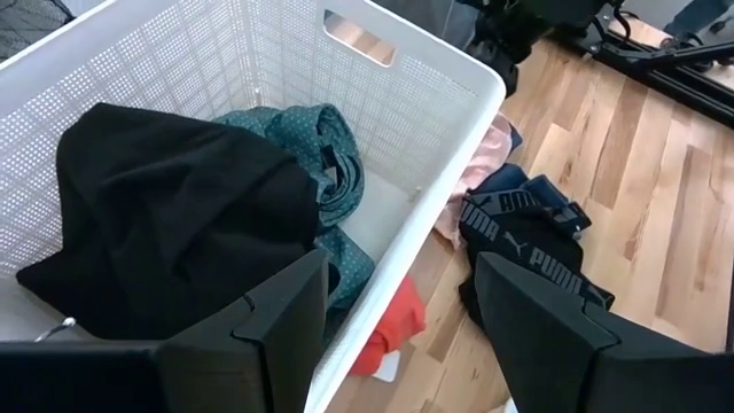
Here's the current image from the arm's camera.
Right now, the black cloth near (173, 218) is 20.5cm from the gripper tips.
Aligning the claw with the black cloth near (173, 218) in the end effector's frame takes 14.5cm to the left and 3.7cm down.
